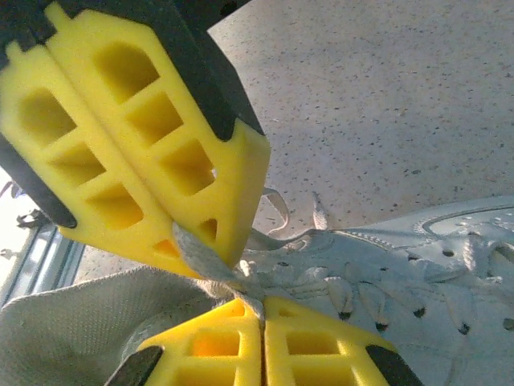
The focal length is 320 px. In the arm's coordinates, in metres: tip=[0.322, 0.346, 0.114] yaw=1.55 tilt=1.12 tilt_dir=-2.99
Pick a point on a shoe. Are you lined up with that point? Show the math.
Shoe: at (422, 279)
Spot straight below the gripper: (262, 313)
Gap right in the image ≈ 0.049 m
Gap up in the image ≈ 0.013 m
Image right, in the arm's axes = (cos(yaw), sin(yaw)) = (cos(1.55), sin(1.55)) = (0.021, 1.000)
Image up, in the arm's axes = (-sin(yaw), cos(yaw)) = (-1.000, 0.021)
Move = gap right * image right + gap up * image up = 0.049 * (0.021, 1.000) + 0.013 * (-1.000, 0.021) = (-0.012, 0.049) m
Goal = tip + move = (0.322, 0.346) + (-0.012, 0.049) = (0.310, 0.395) m
Length of the move = sqrt((-0.012)^2 + 0.049^2) = 0.050 m
Lined up (within 0.02 m)? 0.050 >= 0.02, so no
